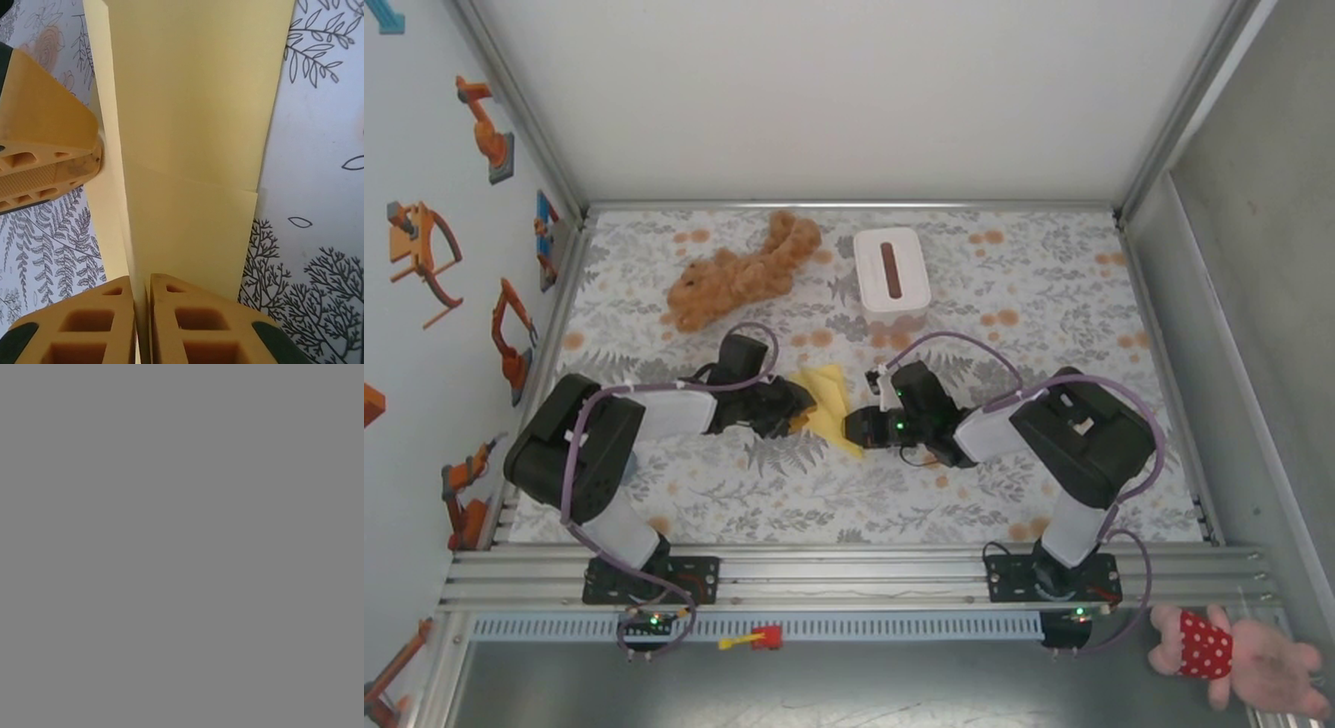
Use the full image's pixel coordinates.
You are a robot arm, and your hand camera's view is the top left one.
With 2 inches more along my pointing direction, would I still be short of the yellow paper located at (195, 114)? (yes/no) no
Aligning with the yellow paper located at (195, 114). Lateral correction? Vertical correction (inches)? 0.7 inches to the right / 1.9 inches up
